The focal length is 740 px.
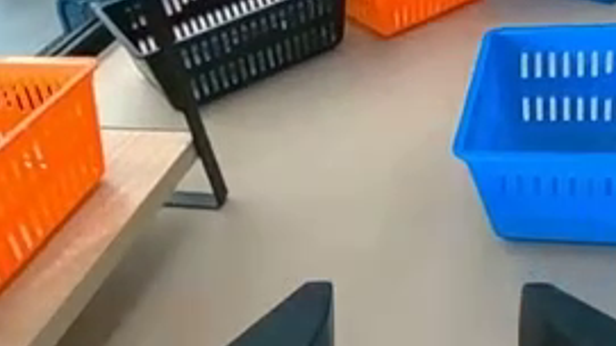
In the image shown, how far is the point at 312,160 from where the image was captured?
428mm

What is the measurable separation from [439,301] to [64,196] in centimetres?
17.4

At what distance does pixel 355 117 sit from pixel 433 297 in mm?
162

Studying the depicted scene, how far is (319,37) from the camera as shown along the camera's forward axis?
0.522 m

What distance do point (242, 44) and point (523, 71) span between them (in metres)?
0.190

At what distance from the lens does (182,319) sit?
0.345 metres

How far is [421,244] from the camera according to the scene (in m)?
0.352

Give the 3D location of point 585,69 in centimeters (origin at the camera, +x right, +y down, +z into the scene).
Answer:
(14.4, -5.4, 37.2)

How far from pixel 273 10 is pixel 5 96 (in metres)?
0.182

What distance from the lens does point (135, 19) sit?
54.4 cm

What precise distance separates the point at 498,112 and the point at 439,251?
0.084 meters

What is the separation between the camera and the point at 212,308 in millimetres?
348

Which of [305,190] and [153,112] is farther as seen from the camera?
[153,112]

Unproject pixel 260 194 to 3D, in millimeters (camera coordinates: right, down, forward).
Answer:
(-25, 12, 412)

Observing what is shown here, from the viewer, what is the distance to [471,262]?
0.335 metres

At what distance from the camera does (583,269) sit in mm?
316

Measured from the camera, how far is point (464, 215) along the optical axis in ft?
1.187

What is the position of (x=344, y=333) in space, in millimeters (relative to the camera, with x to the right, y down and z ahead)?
(16, 69, 317)

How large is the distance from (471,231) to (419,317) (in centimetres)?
5.9
